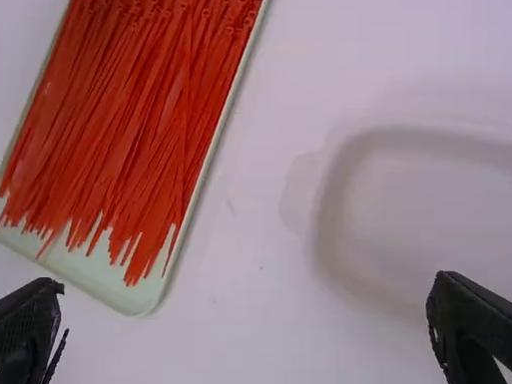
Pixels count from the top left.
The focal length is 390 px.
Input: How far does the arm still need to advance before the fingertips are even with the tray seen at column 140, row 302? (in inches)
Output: 7.8 in
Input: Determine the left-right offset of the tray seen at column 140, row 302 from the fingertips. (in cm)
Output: left 9.9 cm
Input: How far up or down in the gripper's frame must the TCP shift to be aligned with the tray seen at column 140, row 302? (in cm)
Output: down 21.3 cm
